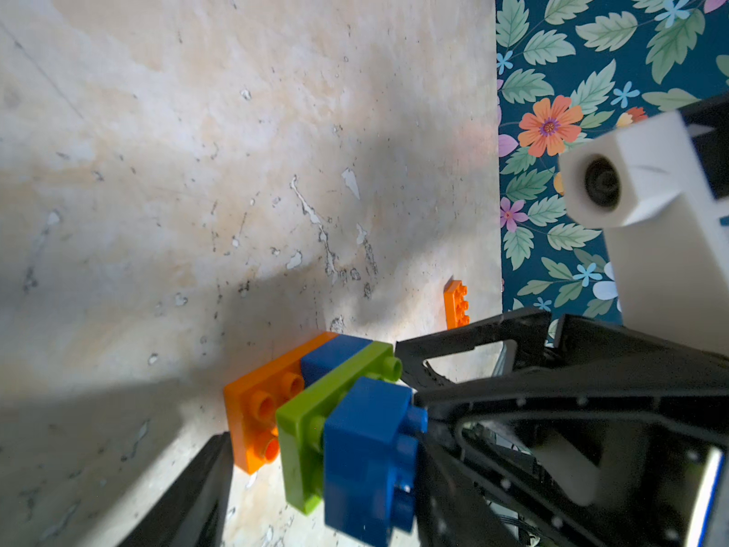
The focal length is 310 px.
If the gripper's shell got scuffed by the orange brick at (453, 297), which side, right or left in the camera's view, would the scuff most likely be on?
Right

If a ripple spread out evenly in all directions from the camera, which object would it pass first, the orange brick at (453, 297) or the block at (301, 418)?
The block

Would a rightward swipe starting at the orange brick at (453, 297), as seen by the camera, head toward the block at (301, 418)?
No

Rotating the picture 90 degrees counterclockwise, which would sit farther left, the block at (301, 418) or the orange brick at (453, 297)?
The orange brick

